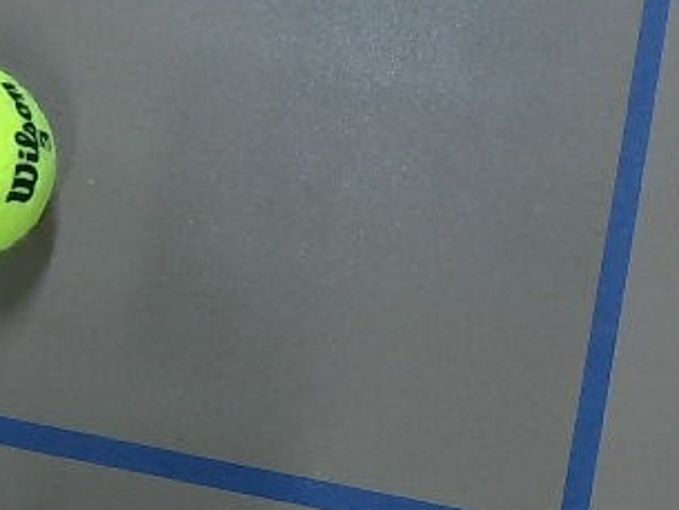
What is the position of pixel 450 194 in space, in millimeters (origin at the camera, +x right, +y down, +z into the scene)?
(42, -22, 389)

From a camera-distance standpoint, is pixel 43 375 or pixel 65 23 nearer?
pixel 43 375

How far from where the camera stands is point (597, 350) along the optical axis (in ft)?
1.244

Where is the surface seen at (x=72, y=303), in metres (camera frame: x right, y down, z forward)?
(-0.098, 0.018, 0.374)

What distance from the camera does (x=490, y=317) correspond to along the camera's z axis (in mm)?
380

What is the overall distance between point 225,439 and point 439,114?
0.480ft

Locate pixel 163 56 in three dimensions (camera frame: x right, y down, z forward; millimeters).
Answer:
(-67, -75, 396)

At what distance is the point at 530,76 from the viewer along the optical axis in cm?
40.1

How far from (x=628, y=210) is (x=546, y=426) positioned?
0.088 metres

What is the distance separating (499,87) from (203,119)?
0.372 feet

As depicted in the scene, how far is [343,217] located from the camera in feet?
1.265

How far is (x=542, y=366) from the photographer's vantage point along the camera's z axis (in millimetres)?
377

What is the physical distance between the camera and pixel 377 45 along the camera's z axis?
401 millimetres

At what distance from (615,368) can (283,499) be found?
131 mm

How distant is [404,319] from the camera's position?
0.378 m

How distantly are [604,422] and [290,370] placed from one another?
0.380 ft

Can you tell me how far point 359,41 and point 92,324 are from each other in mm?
148

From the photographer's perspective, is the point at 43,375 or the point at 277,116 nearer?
the point at 43,375

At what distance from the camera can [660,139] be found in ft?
1.305

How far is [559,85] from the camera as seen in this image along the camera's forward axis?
1.315 feet

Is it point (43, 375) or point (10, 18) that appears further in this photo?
point (10, 18)
